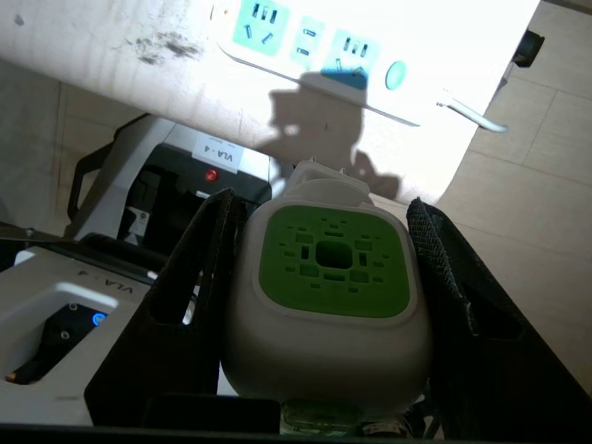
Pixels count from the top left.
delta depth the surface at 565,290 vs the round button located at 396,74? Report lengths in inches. 35.2in.
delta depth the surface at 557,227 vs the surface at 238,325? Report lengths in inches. 42.5in.
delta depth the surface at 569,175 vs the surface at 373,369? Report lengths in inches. 41.3in.
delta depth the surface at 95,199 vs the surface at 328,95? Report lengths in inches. 22.3in.
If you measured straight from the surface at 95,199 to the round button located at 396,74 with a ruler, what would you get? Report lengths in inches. 31.0in.
